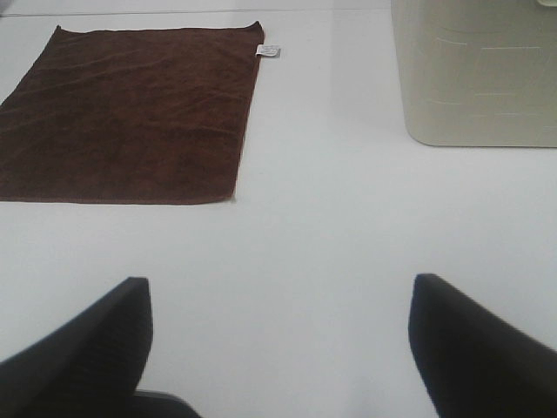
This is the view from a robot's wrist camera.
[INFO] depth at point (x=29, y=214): 17.3 in
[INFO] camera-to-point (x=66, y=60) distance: 23.4 in
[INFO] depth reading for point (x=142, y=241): 16.2 in
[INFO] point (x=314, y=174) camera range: 17.8 in
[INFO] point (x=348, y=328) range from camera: 13.8 in
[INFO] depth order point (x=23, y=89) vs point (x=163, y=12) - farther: point (x=163, y=12)
